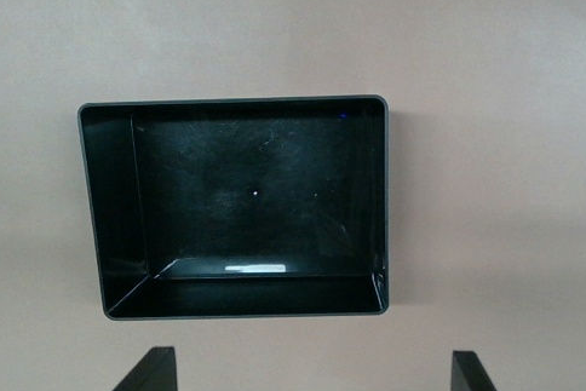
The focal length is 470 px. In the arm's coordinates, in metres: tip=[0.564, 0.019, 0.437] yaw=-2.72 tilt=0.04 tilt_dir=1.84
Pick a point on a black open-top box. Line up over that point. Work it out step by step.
Black open-top box: pixel (235, 103)
Where the gripper would land: (339, 184)
Gap right in the image ≈ -0.113 m
Gap up in the image ≈ 0.102 m
Image right, in the arm's axes = (cos(yaw), sin(yaw)) = (cos(-2.72), sin(-2.72)) = (-0.912, -0.409)
Image up, in the arm's axes = (-sin(yaw), cos(yaw)) = (0.409, -0.912)
Move = gap right · image right + gap up · image up = -0.113 · (-0.912, -0.409) + 0.102 · (0.409, -0.912) = (0.145, -0.047) m
Target = tip + move = (0.564, 0.019) + (0.145, -0.047) = (0.709, -0.028) m
Distance to move = √(0.145² + (-0.047)²) = 0.152 m
Lined up before the move (within 0.02 m)? 0.152 ≥ 0.02, so no
